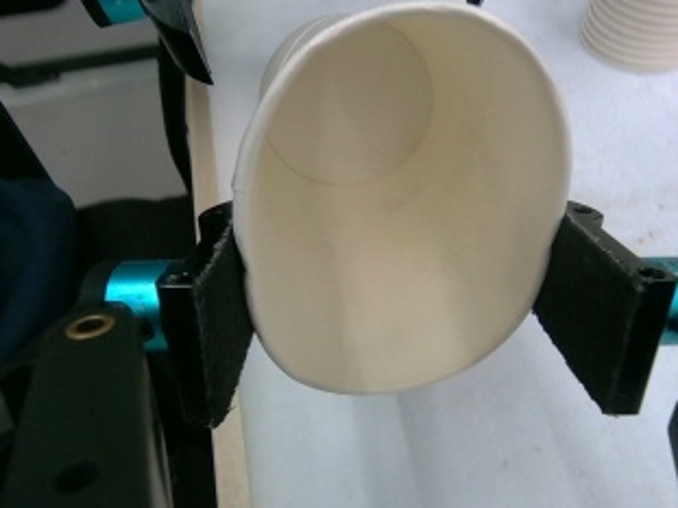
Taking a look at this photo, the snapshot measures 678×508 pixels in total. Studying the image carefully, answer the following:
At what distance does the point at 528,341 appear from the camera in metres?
0.201

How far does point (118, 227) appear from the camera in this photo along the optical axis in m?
0.371

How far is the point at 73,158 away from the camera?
46.43 inches

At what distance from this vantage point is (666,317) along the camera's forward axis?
2.86 inches

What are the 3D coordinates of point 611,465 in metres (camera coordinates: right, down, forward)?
(0.102, 0.080, 0.173)

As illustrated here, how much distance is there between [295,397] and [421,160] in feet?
0.378

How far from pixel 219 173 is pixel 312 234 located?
0.166 meters

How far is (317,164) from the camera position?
14.6 centimetres

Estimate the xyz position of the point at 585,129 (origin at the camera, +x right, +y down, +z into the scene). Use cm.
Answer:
(14.0, -7.1, 26.3)

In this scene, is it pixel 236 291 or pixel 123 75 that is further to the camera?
pixel 123 75

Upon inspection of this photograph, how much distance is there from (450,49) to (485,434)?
0.482 ft

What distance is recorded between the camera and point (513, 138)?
98mm

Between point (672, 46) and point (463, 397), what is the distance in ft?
0.806

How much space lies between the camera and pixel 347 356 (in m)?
0.102

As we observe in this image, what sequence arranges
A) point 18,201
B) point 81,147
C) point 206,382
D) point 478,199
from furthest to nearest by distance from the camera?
point 81,147 → point 18,201 → point 478,199 → point 206,382

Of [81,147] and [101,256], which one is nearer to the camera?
[101,256]

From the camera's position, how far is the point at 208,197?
10.40 inches
